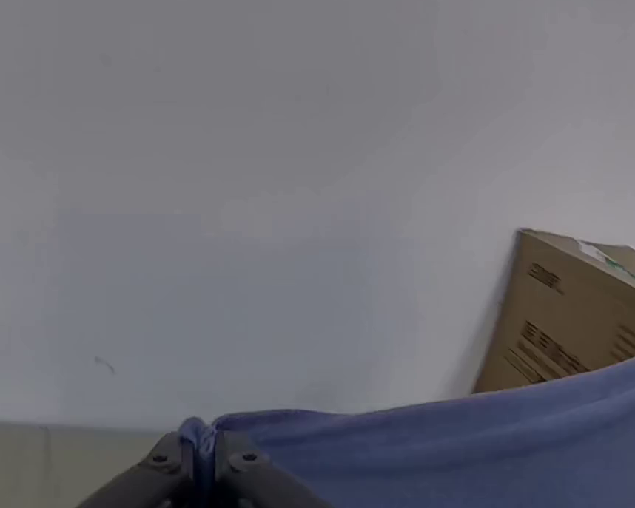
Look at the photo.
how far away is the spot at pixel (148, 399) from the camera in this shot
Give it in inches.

31.6 inches

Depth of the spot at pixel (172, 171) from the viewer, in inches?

27.0 inches

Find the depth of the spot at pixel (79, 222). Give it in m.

0.653 meters

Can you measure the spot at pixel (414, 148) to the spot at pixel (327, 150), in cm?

18.6 centimeters

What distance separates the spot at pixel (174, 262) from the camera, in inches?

28.9 inches

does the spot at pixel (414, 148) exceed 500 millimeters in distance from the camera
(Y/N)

Y

